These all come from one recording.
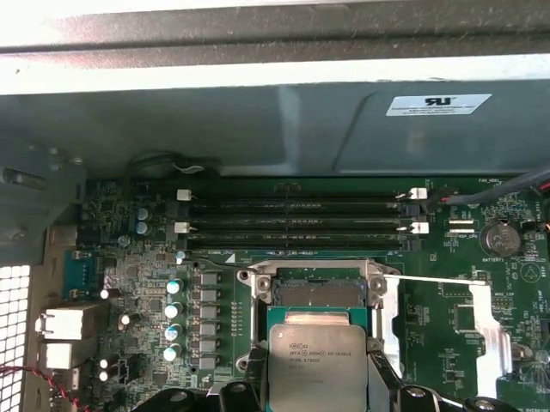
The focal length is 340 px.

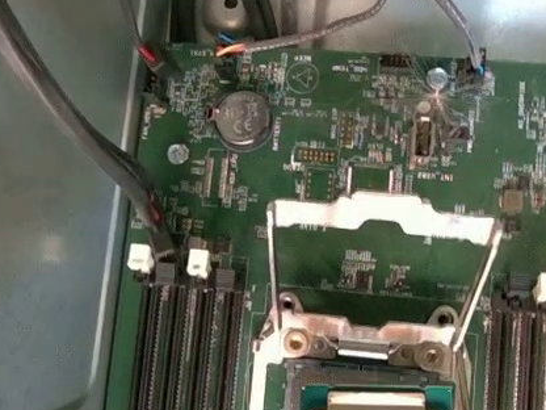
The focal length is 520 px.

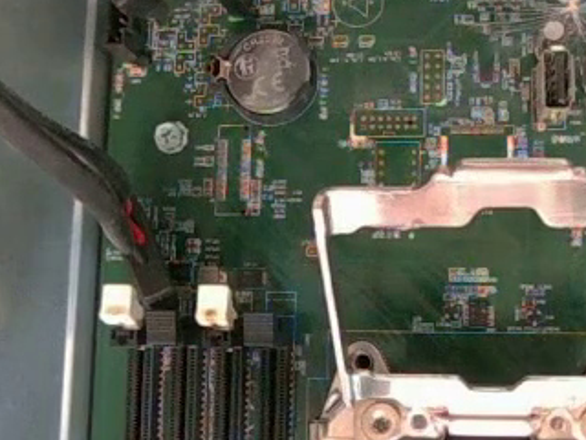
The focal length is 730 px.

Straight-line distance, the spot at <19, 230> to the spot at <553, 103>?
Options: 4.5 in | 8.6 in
4.5 in
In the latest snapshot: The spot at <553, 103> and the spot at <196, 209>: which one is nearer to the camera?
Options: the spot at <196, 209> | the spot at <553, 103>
the spot at <553, 103>
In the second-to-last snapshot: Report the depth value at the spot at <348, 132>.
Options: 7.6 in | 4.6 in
7.6 in
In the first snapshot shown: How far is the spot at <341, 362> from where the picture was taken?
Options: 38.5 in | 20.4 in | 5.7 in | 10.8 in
5.7 in
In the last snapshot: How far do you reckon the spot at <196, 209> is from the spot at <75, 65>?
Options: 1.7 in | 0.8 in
1.7 in
